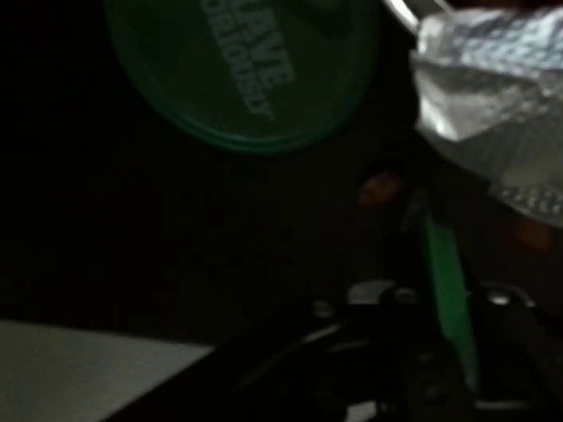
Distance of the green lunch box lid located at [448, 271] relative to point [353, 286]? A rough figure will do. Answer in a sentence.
The distance separating point [353, 286] and the green lunch box lid located at [448, 271] is roughly 0.10 meters.

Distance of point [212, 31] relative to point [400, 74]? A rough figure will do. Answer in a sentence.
The distance separating point [400, 74] and point [212, 31] is roughly 0.06 meters.

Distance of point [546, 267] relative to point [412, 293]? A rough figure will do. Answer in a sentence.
The distance separating point [412, 293] and point [546, 267] is roughly 0.12 meters.

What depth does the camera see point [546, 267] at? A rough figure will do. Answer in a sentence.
Point [546, 267] has a depth from the camera of 0.22 meters.

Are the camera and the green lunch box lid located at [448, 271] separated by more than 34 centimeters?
Nope.

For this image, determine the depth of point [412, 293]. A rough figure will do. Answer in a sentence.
The distance between the lens and point [412, 293] is 0.13 meters.

